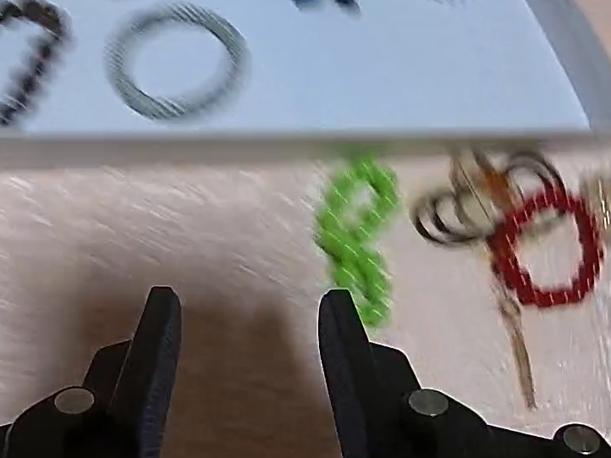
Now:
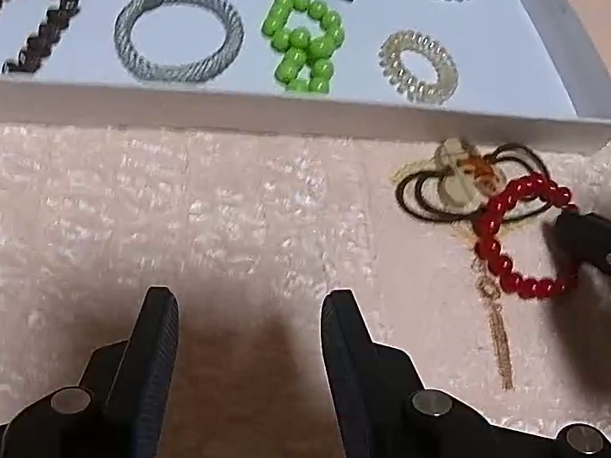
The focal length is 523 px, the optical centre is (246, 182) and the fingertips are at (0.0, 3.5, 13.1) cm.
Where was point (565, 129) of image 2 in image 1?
[575, 134]
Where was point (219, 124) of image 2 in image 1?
[225, 158]
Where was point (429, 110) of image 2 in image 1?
[439, 125]
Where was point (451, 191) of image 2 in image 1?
[469, 211]
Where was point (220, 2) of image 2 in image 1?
[215, 19]
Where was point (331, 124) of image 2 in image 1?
[341, 148]
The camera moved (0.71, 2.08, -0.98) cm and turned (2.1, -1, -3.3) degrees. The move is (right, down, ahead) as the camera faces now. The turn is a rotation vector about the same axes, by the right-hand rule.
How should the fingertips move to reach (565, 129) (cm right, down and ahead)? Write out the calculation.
In image 1: (575, 134)
Lens distortion: too large to triangulate
Depth ≈ 22.1 cm
Right of the camera ≈ 15.7 cm
Down from the camera ≈ -2.6 cm
From the fingertips = (right, down, depth) − fingertips = (15.7, -2.6, 22.1) − (0.0, 3.5, 13.1) = (15.7, -6.1, 9.0) cm
Between the fingers? no
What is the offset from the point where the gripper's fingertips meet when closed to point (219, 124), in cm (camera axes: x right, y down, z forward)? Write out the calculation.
In image 1: (225, 158)
Lens distortion: small
Without the rotation = (225, 158) rotated by (-2.1, 1, 3.3) degrees = (235, 176)
Parallax in y = 176 − 124 = 52 px
Pixels from centre = 176 − 182 = -6 px
Depth = (focal length × move down − pixels from centre × move ahead) ÷ parallax = (523 × 2.08 − (-6) × (-0.98)) ÷ 52 = (1087.84 − 5.88) ÷ 52 = 1081.96 ÷ 52 = 20.8 cm
Right of the camera = (x − centre x) × depth ÷ focal length = (219 − 246) × 20.8 ÷ 523 = -1.1 cm
Down from the camera = (y − centre y) × depth ÷ focal length = (124 − 182) × 20.8 ÷ 523 = -2.3 cm
From the fingertips = (right, down, depth) − fingertips = (-1.1, -2.3, 20.8) − (0.0, 3.5, 13.1) = (-1.1, -5.8, 7.7) cm
Between the fingers? no
